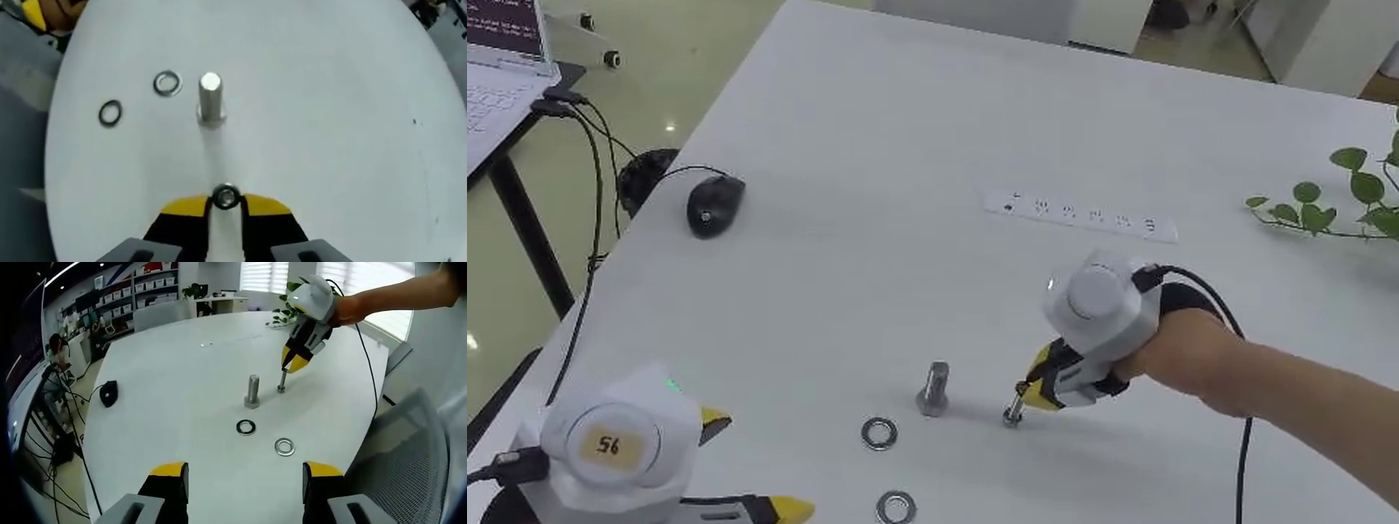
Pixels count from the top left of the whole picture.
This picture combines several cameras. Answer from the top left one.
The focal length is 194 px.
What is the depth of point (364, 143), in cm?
20.1
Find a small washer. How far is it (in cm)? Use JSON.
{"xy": [227, 197], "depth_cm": 12.5}
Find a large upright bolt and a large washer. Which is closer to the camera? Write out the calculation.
Large upright bolt: pixel (209, 96), depth ~ 15.6 cm
Large washer: pixel (166, 83), depth ~ 22.6 cm
Compare the depths: 15.6 < 22.6
Closer: large upright bolt
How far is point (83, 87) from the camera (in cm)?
22.1
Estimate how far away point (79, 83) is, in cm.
22.4
